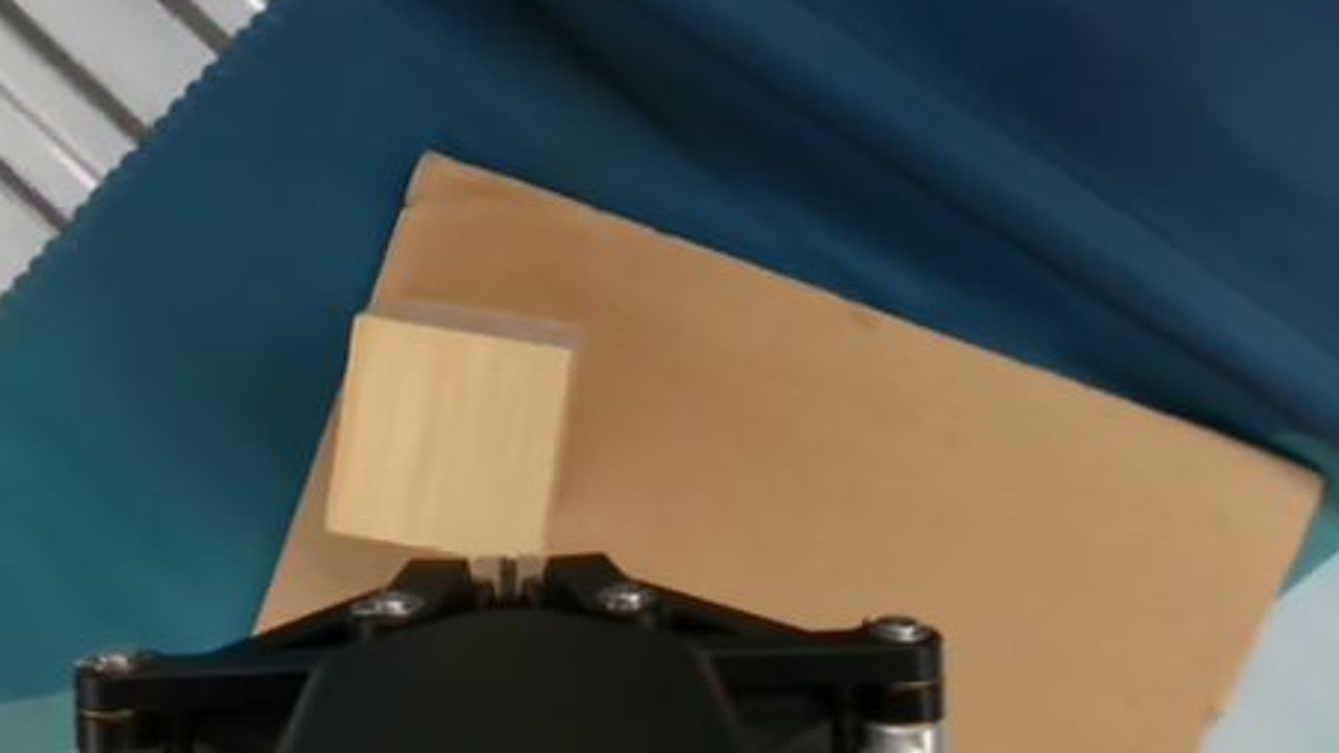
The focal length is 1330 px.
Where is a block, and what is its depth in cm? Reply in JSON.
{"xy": [457, 386], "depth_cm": 35.8}
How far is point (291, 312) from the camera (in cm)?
42.2
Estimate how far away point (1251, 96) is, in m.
0.40
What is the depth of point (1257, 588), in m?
0.40
